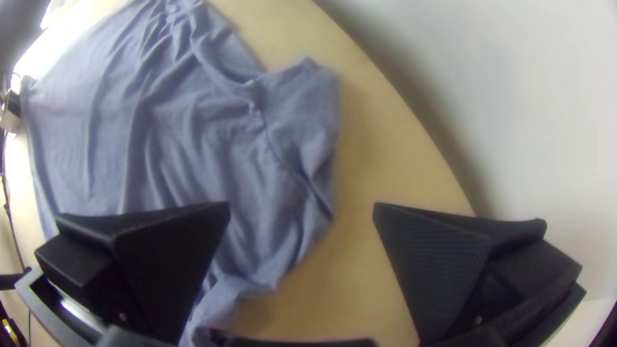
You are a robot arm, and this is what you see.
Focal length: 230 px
nearer the camera? the spot at (174,298) or the spot at (391,49)
A. the spot at (391,49)
B. the spot at (174,298)
Answer:
B. the spot at (174,298)
What's the depth to the spot at (432,87)?
A. 226.7 cm
B. 130.3 cm
C. 74.9 cm
D. 43.1 cm
Answer:
D. 43.1 cm
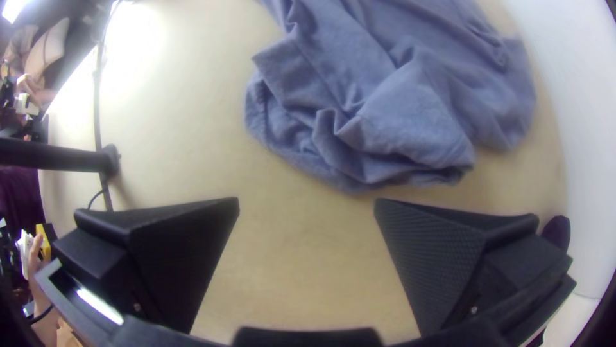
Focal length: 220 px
nearer the camera? the spot at (400,247) or the spot at (208,25)
A. the spot at (400,247)
B. the spot at (208,25)
Answer:
A. the spot at (400,247)
What's the depth to the spot at (307,30)?
A. 38.7 cm
B. 70.7 cm
C. 21.1 cm
D. 129.3 cm
Answer:
C. 21.1 cm
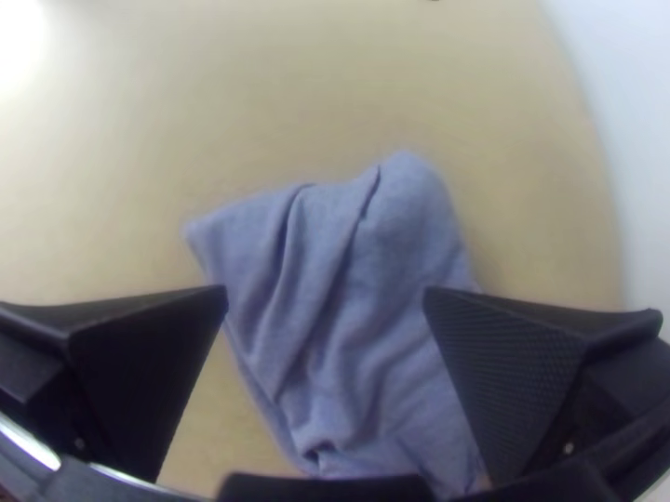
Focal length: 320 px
nearer the camera? the spot at (326,215) or the spot at (553,117)
A. the spot at (326,215)
B. the spot at (553,117)
Answer:
A. the spot at (326,215)
What's the depth to the spot at (109,132)?
A. 17.1 cm
B. 8.3 cm
Answer:
A. 17.1 cm
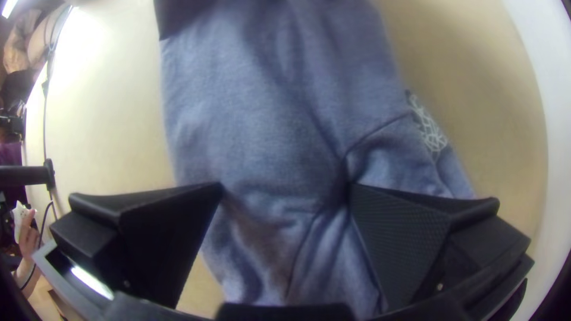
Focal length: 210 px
nearer the camera? the spot at (193,195) or the spot at (181,78)
A. the spot at (181,78)
B. the spot at (193,195)
Answer:
B. the spot at (193,195)
What's the depth to the spot at (253,18)?
A. 4.9 cm
B. 10.7 cm
C. 2.3 cm
Answer:
B. 10.7 cm
